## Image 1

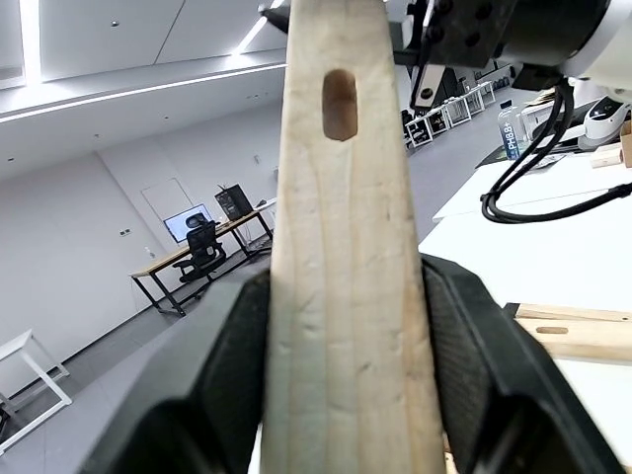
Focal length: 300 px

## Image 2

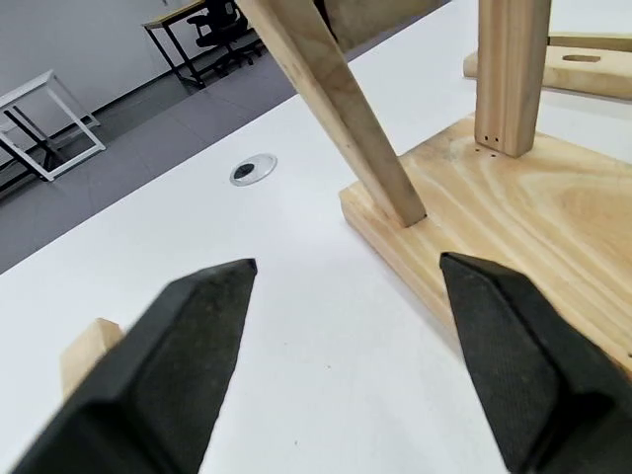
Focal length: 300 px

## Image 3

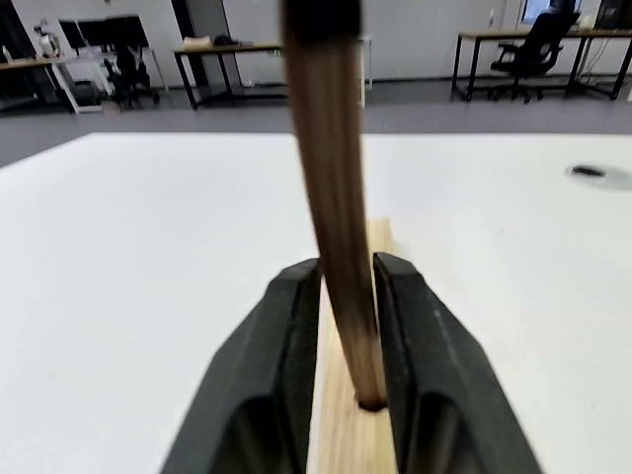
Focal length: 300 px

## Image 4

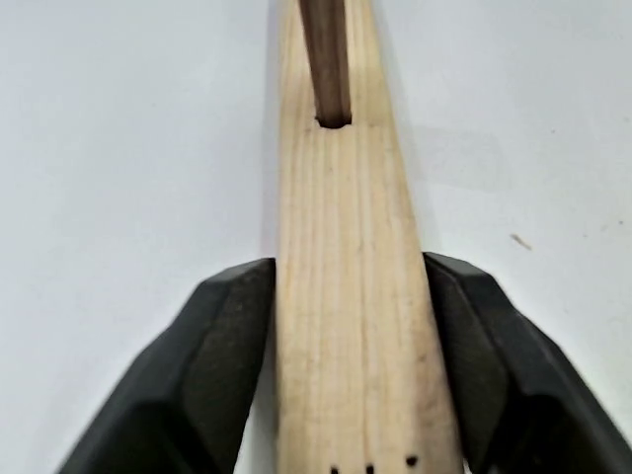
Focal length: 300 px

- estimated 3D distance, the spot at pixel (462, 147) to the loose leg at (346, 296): 84 mm
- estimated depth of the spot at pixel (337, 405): 69 mm
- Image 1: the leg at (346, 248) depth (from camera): 77 mm
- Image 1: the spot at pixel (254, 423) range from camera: 67 mm
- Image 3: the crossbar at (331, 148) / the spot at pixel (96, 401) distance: 180 mm
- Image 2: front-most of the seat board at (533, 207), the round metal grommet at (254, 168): the seat board
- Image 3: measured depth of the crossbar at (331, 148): 60 mm
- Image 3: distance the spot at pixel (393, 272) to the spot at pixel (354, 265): 10 mm
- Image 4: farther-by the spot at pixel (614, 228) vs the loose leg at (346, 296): 26 mm
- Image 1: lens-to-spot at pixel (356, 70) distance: 91 mm
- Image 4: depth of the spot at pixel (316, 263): 83 mm
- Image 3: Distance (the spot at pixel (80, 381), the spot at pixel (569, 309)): 279 mm
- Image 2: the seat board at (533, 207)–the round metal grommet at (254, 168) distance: 284 mm
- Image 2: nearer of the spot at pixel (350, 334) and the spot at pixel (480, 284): the spot at pixel (480, 284)
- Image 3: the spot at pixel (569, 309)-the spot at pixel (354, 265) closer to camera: the spot at pixel (354, 265)
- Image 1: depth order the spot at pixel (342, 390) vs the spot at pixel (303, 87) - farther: the spot at pixel (303, 87)
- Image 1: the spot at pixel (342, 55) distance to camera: 93 mm
